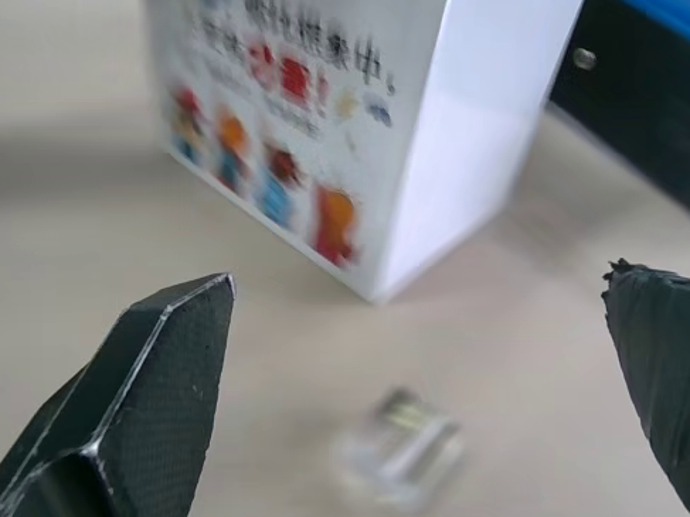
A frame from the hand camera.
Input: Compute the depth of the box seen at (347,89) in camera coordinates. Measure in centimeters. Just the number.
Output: 20
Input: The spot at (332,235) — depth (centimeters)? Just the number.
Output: 24
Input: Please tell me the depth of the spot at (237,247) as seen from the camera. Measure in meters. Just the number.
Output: 0.27
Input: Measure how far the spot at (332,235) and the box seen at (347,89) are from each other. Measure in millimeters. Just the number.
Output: 66
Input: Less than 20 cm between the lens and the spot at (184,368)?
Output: Yes.
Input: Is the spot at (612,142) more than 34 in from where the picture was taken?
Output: No.
